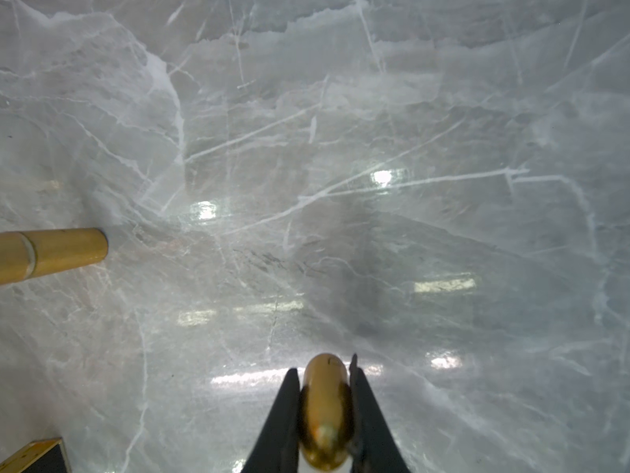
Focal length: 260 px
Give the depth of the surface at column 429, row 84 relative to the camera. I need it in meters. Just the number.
0.112
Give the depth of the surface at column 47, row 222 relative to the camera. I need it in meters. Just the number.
0.152
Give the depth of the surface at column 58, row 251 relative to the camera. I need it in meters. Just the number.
0.123
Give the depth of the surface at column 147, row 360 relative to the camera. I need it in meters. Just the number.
0.148
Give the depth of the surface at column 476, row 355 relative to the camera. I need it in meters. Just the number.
0.118
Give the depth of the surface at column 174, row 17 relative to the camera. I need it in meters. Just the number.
0.130
